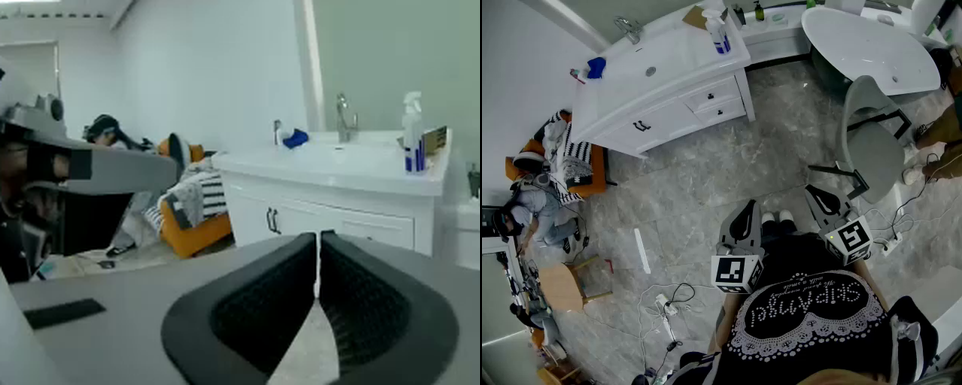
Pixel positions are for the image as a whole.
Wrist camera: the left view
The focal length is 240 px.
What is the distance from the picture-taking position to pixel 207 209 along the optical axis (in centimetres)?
163.2

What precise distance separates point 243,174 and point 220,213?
2.053 ft

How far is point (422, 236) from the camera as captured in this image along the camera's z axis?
58.9cm

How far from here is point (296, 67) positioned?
120.1 cm

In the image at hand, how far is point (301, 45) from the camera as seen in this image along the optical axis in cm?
115.4

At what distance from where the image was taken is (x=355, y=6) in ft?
3.02

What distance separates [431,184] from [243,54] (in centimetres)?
146.4

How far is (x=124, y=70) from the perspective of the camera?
12.196 ft

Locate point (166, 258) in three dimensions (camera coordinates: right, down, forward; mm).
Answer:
(-550, 493, 1896)

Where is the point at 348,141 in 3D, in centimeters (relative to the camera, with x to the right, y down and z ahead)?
(53.1, -23.8, 107.6)

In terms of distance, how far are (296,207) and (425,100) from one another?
0.84m

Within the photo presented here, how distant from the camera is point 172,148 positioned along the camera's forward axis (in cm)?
207.7

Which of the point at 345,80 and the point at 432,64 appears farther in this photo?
the point at 345,80

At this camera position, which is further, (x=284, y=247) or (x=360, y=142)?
(x=360, y=142)

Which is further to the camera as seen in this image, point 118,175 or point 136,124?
point 136,124

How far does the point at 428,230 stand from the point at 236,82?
1.54 meters

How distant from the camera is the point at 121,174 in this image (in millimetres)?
179
